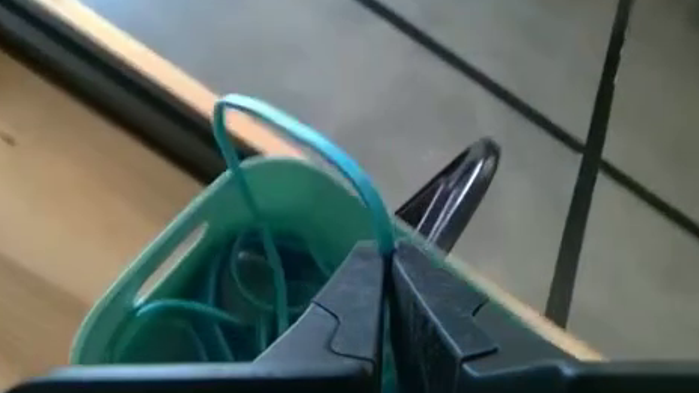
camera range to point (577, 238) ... 1.52 meters.
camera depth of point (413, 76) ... 1.57 meters.
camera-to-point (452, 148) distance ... 1.49 meters.
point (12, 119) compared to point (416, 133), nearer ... Point (12, 119).
